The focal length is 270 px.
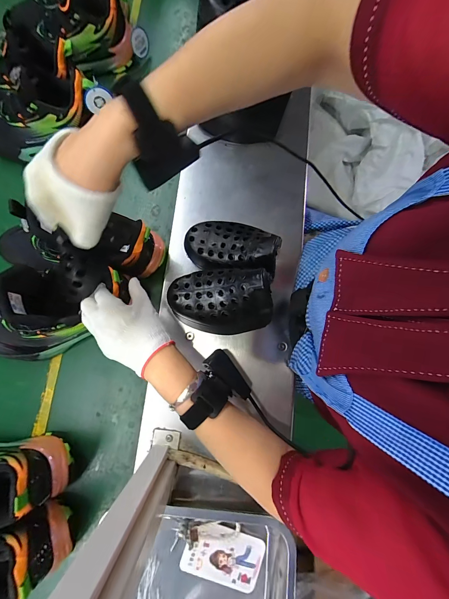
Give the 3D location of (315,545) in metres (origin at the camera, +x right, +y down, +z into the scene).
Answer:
(0.080, 0.216, 0.235)

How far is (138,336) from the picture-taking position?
0.998ft

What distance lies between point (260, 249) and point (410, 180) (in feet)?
1.73

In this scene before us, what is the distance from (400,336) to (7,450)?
51.4cm

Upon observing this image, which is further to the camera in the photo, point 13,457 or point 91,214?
point 13,457

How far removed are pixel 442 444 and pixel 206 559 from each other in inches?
14.84

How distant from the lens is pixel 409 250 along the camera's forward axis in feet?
0.69

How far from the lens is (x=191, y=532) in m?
0.36

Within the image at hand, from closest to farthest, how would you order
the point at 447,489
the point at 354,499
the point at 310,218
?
the point at 447,489
the point at 354,499
the point at 310,218

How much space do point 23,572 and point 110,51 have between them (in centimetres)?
84.3

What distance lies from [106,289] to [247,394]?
23.4cm

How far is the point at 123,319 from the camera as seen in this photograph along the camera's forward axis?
30.5 cm

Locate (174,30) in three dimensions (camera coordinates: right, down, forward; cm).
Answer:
(-11.4, -60.8, 60.3)

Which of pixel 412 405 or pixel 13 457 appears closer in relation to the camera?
pixel 412 405

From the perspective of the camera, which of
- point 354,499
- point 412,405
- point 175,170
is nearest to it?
point 412,405

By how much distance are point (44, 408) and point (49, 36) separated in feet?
2.25

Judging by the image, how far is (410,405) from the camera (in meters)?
0.18

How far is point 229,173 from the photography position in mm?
507

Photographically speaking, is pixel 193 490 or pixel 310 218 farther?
pixel 310 218

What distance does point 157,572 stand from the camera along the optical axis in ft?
1.24

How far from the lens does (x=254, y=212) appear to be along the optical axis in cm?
50.5

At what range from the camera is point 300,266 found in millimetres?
461

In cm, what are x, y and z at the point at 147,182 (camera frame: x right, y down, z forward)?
(-8.3, -12.6, 28.8)
